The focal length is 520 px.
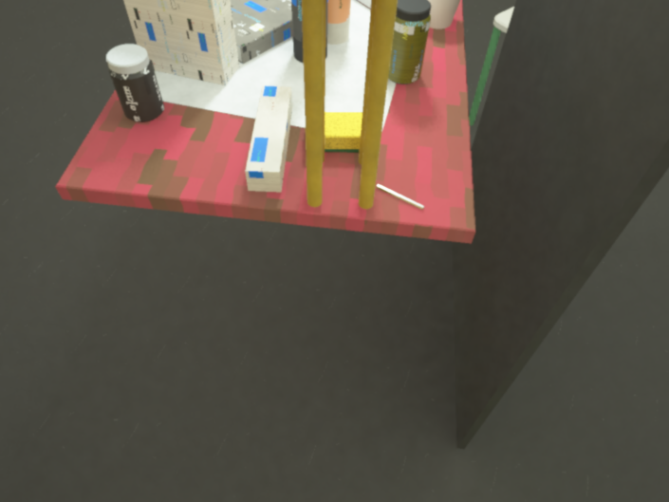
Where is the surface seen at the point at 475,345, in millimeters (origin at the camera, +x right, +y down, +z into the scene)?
(350, 234, 1283)

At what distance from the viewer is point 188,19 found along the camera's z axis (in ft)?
2.596

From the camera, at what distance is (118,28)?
252.9 centimetres

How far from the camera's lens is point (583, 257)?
710 mm

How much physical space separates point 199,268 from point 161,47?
3.118ft

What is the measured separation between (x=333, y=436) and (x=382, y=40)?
111.8 cm

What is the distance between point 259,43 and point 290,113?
186 mm

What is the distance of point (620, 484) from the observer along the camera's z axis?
1.324 metres

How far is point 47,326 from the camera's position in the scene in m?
1.567

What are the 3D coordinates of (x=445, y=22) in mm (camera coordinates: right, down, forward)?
(211, -434, 987)

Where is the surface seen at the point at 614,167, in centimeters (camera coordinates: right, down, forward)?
(35.1, -10.5, 64.6)

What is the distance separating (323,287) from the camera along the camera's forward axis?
167.0 cm

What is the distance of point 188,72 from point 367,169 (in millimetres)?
403

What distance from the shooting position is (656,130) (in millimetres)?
557

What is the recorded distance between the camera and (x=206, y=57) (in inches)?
32.92

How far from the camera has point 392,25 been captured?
1.659 ft

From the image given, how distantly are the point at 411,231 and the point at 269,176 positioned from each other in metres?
0.205

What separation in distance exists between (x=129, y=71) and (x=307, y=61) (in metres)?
0.330
